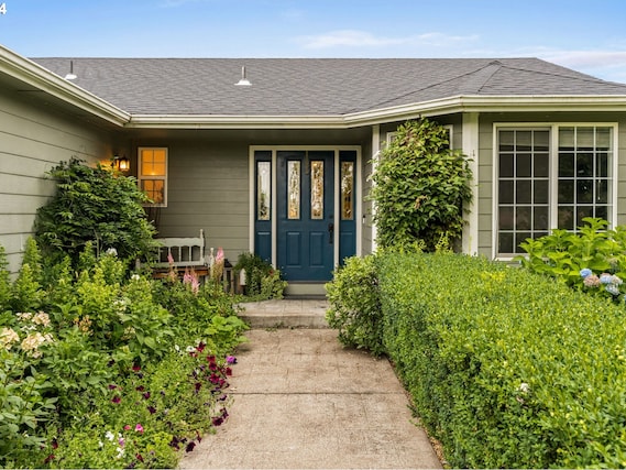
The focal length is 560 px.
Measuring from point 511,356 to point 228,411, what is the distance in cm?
252

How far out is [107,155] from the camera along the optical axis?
7.31 m

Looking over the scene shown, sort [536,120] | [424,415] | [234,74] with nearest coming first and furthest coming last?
[424,415]
[536,120]
[234,74]

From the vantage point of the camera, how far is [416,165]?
19.8ft

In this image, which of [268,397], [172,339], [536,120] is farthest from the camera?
[536,120]

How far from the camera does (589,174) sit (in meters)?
6.12

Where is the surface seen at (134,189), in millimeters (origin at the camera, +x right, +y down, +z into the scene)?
(-1991, -504, 6229)

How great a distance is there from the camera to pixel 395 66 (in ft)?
31.9

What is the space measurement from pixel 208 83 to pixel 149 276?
3805mm

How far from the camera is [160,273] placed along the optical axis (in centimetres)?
737

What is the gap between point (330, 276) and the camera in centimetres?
832

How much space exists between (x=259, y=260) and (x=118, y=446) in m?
5.24

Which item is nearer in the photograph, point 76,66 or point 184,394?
point 184,394

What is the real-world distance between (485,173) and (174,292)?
359 centimetres

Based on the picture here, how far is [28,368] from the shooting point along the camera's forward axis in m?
3.45

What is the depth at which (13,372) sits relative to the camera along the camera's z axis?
111 inches

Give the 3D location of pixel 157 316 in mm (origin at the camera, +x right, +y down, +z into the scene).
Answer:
(-1354, 710, 4867)

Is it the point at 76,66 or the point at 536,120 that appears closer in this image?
the point at 536,120

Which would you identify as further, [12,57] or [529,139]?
[529,139]

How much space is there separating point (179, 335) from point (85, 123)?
114 inches

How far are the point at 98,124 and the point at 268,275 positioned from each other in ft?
9.92

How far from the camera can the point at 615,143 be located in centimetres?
605

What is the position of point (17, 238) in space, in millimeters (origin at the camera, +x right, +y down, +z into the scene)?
(-2649, 30, 4980)
